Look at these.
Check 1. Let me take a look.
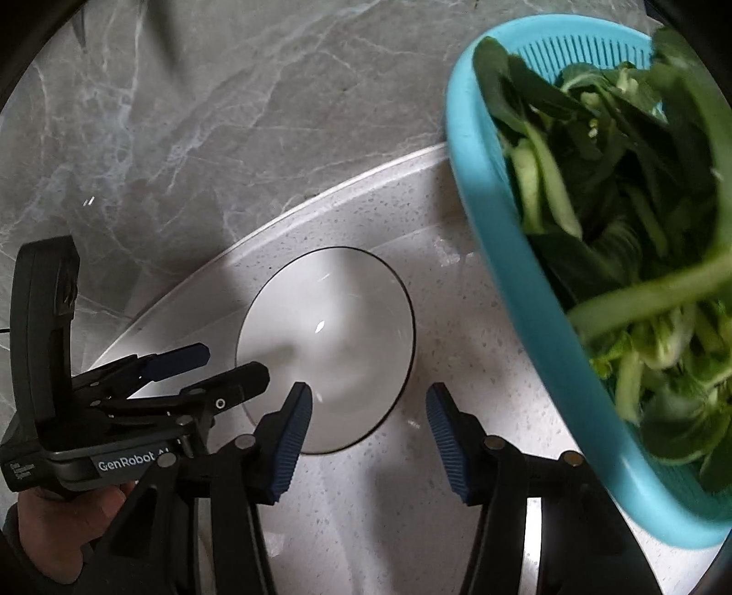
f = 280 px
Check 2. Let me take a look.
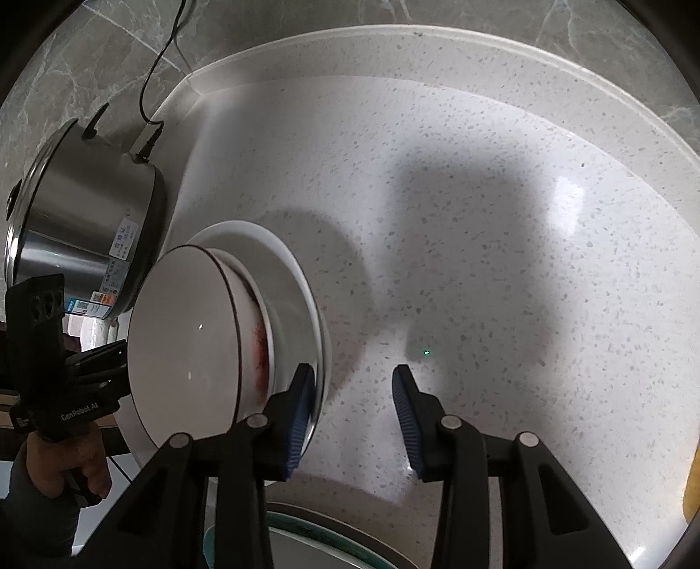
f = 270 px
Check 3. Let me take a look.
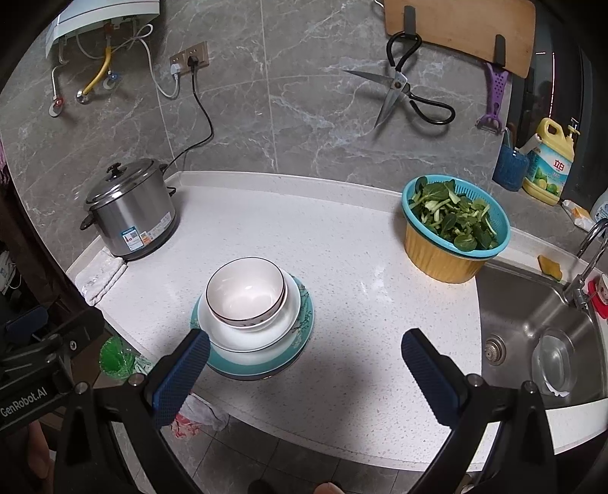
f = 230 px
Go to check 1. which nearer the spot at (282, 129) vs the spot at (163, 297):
the spot at (282, 129)
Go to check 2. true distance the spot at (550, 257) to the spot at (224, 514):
18 cm
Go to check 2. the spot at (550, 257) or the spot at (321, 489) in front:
the spot at (550, 257)
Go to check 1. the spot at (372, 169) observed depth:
18 cm
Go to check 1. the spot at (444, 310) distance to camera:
17 cm
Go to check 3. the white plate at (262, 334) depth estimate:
33 cm
